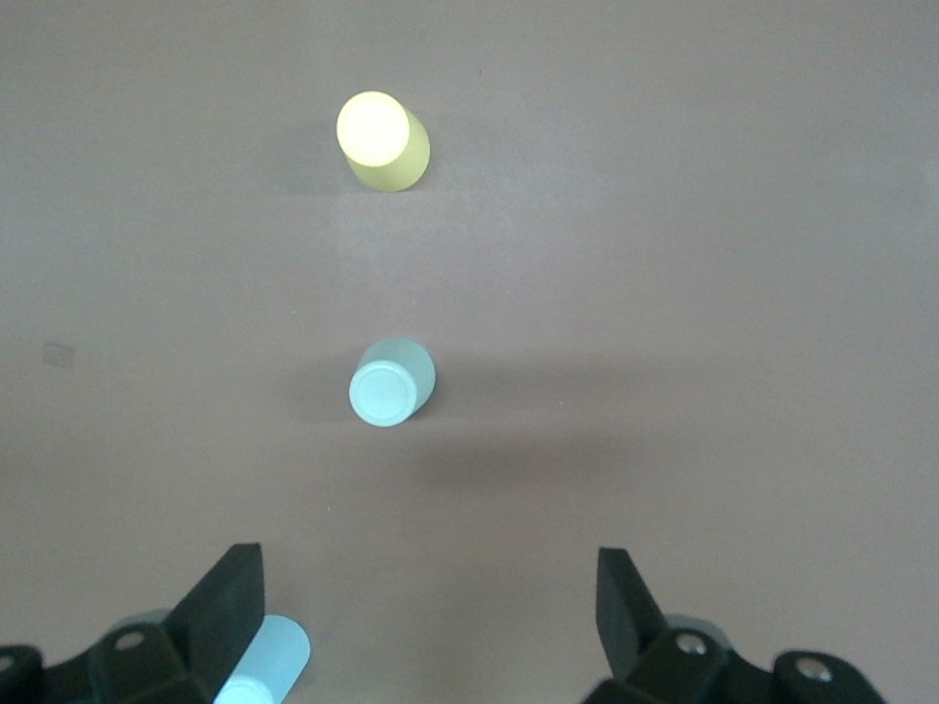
What translation of the gripper, in its own frame, lands the fingertips on the light blue cup at <396, 374> in metres?
=> Left 0.049 m, then up 0.007 m, then forward 0.308 m
